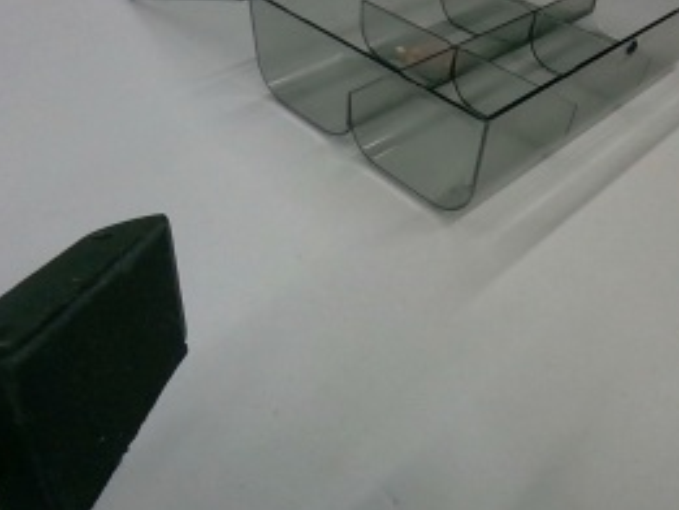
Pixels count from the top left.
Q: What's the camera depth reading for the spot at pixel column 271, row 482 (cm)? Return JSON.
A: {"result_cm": 14.0}
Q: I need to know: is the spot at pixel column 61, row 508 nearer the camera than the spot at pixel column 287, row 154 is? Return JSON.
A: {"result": true}
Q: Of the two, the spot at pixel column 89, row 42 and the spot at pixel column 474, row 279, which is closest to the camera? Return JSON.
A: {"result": "spot at pixel column 474, row 279"}
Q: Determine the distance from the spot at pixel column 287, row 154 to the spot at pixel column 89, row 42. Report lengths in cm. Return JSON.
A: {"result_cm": 14.0}
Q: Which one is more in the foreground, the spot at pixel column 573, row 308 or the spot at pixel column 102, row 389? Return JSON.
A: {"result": "spot at pixel column 102, row 389"}
